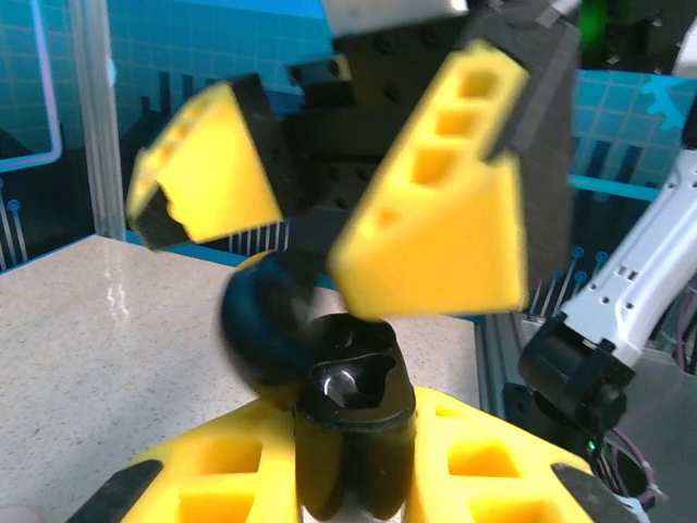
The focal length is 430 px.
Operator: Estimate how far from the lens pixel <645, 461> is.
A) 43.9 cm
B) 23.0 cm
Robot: A
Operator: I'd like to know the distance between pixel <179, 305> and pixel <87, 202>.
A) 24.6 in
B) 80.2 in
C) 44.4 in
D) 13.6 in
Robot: D
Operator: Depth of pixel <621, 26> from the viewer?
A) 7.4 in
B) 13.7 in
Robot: A
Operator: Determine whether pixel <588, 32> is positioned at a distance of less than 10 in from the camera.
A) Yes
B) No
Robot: A
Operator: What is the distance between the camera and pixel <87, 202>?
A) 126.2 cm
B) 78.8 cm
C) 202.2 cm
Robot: B
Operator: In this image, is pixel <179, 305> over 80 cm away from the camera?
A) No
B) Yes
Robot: A
